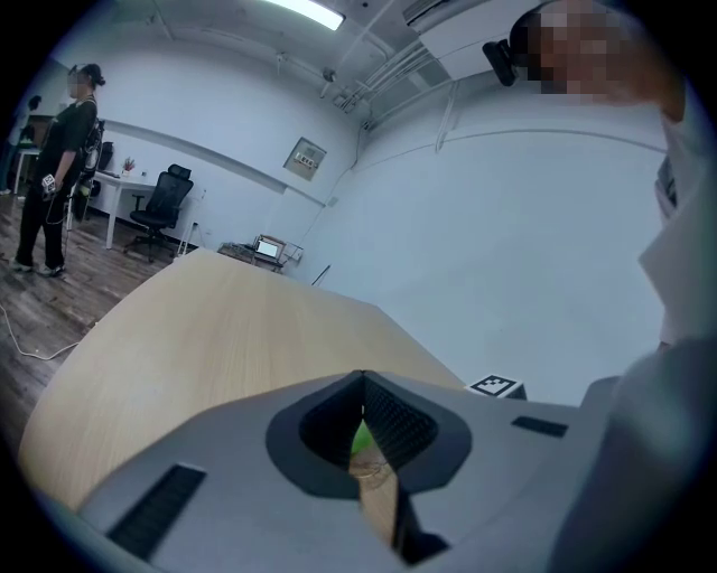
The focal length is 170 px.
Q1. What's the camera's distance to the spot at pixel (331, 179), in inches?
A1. 90.8 inches

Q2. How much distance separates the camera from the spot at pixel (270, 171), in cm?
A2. 190.4 centimeters

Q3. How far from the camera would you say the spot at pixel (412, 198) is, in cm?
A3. 112.4 centimeters

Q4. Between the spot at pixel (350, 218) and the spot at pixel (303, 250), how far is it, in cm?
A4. 112.1 centimeters

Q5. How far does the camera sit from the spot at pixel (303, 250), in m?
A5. 2.563 meters

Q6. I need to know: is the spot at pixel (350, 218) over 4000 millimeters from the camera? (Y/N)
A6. N

